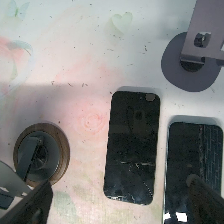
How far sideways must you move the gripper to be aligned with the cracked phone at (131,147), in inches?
0.8 in right to line up with the cracked phone at (131,147).
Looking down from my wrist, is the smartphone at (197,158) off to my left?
No
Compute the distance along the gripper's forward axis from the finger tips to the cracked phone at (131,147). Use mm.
Roughly 97 mm ahead of the tips.
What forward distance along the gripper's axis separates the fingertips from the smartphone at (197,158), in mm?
Roughly 82 mm.
